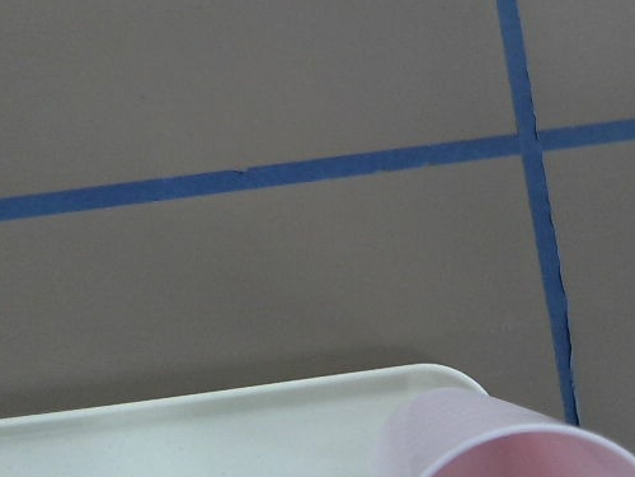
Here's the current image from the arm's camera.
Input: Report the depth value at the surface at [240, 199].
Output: 25.8 cm
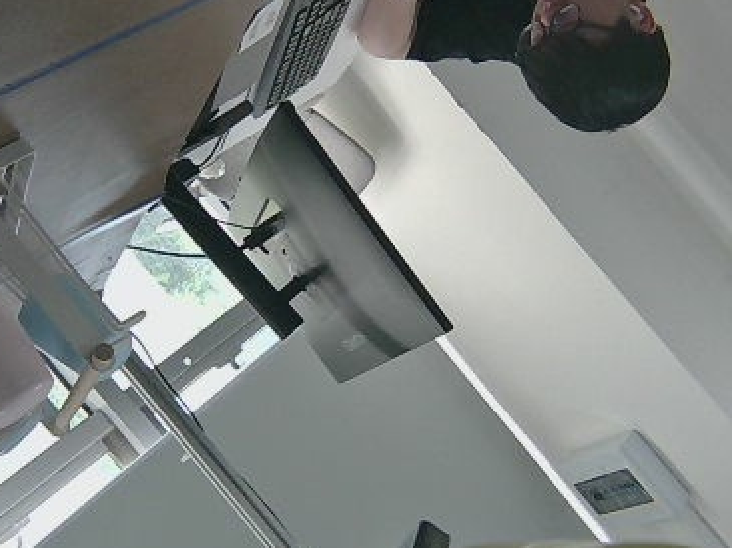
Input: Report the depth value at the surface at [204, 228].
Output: 123.4 cm
